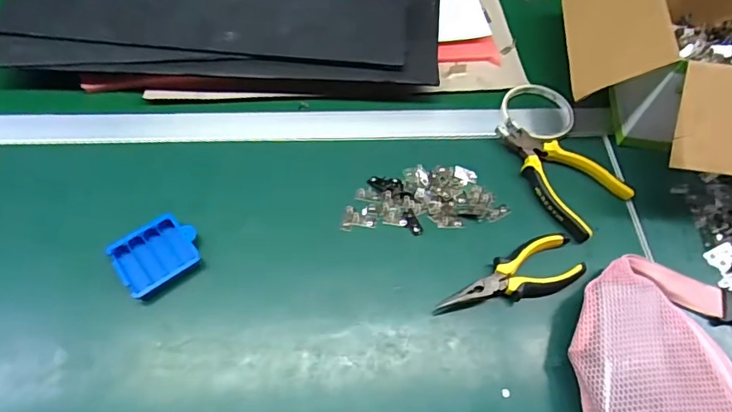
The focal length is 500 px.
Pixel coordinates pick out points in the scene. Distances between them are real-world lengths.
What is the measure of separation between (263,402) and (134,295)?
0.507 ft

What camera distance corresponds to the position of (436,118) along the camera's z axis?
0.590 m

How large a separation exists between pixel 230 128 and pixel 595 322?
442 mm

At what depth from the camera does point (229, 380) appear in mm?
443

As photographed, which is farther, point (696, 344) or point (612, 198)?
point (612, 198)

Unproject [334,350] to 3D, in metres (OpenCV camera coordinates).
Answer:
(-0.029, 0.134, 0.461)

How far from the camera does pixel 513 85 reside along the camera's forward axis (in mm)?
623

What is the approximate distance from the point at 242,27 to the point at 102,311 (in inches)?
13.80

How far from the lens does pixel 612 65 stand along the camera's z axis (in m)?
0.522

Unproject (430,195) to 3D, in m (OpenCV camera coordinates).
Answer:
(0.070, -0.011, 0.538)

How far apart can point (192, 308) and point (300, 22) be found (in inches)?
13.91

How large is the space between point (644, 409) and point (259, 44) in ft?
1.735

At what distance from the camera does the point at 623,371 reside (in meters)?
0.414

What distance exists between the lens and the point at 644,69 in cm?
49.6

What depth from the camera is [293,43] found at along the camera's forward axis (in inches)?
23.18

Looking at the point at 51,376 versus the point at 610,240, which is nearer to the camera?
the point at 51,376

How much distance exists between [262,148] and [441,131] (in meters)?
0.206

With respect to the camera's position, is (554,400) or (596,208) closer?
(554,400)

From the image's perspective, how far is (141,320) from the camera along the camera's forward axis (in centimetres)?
46.1

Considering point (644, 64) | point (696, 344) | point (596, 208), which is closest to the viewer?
point (696, 344)

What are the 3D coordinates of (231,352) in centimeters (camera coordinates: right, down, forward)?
(-12.4, 13.4, 45.5)

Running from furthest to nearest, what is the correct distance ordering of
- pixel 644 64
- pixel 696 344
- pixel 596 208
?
1. pixel 596 208
2. pixel 644 64
3. pixel 696 344

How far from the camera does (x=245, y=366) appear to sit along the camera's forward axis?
0.450 m
